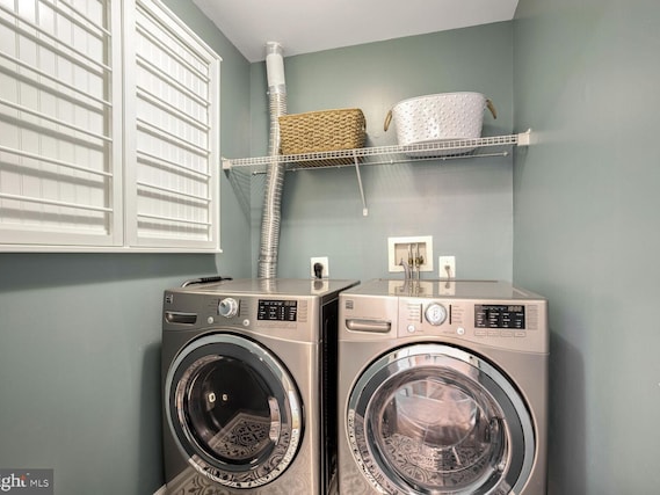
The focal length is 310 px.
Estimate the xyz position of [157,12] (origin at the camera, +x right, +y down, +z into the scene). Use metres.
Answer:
(-0.70, -0.96, 1.31)

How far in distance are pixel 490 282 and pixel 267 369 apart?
1.17m

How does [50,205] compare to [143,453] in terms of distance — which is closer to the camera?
[50,205]

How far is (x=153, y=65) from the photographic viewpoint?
1304 mm

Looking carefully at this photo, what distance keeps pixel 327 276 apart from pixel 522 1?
5.68 ft

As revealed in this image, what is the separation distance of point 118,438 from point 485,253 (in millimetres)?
1875

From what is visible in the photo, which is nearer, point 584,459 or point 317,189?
point 584,459

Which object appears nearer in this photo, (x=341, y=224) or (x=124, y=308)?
(x=124, y=308)

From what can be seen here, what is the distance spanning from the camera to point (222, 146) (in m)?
1.82

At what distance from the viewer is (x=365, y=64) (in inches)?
74.3

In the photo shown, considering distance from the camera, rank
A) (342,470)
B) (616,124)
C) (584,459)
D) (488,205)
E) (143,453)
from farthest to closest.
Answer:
(488,205) → (143,453) → (342,470) → (584,459) → (616,124)

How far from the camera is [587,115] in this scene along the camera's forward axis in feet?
2.81

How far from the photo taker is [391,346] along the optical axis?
1050mm

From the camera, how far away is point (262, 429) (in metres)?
1.19

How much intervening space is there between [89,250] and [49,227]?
0.12m

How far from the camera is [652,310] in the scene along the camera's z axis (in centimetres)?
61

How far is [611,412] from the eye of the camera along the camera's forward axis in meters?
0.75

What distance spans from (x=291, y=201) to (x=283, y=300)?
1006mm

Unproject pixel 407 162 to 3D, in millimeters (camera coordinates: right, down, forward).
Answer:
(462, -498, 1815)

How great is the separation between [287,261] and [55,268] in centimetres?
116

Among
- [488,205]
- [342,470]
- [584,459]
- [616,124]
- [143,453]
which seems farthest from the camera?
[488,205]

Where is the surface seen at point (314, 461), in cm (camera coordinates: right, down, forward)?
(-5, 76, 111)

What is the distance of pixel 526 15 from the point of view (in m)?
1.40
